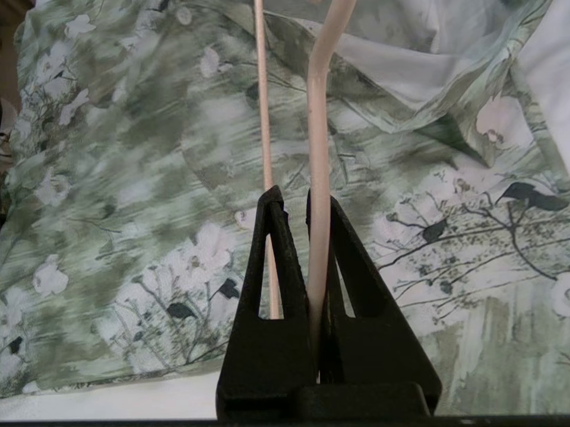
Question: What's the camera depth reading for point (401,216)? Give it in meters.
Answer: 0.267 m

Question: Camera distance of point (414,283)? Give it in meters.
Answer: 0.250 m

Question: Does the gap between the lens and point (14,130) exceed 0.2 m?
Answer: yes

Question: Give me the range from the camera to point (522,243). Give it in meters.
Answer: 0.232 m

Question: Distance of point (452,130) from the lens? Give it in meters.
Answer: 0.269 m

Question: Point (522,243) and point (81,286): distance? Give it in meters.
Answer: 0.338 m

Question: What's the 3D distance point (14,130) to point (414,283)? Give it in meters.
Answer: 0.474 m

